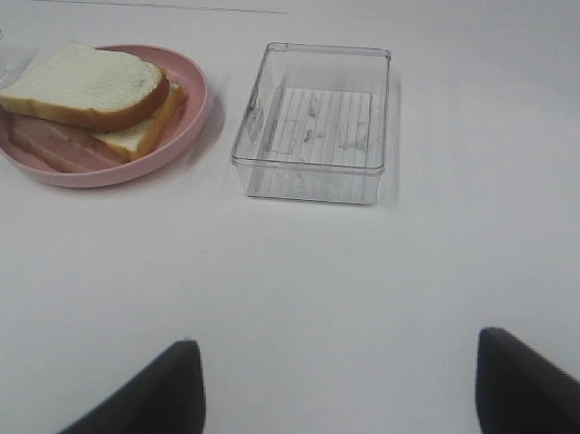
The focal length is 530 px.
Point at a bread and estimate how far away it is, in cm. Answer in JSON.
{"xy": [98, 90], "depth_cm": 49.2}
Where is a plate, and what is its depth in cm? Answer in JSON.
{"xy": [186, 125], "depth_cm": 52.9}
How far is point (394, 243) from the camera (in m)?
0.45
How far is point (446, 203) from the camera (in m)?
0.47
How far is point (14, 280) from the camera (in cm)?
42.2
